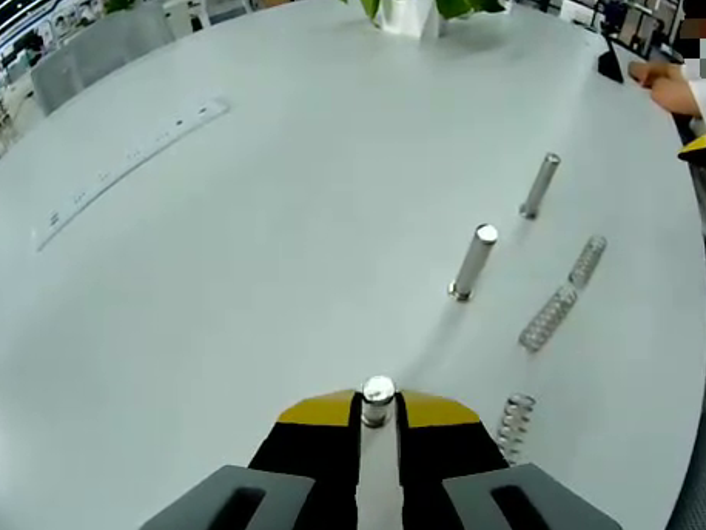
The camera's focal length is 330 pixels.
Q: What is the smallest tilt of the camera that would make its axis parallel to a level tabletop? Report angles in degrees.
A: 55
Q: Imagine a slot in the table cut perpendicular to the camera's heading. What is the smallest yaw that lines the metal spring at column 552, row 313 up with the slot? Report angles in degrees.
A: 37
